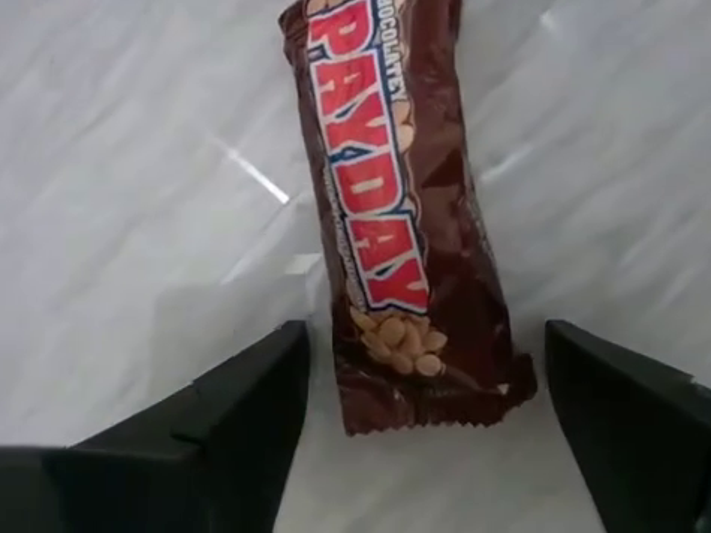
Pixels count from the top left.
Q1. Self-check: in my camera frame, up or down to aim at the dark reddish-brown PayDay bar at (400,219)?
A1. up

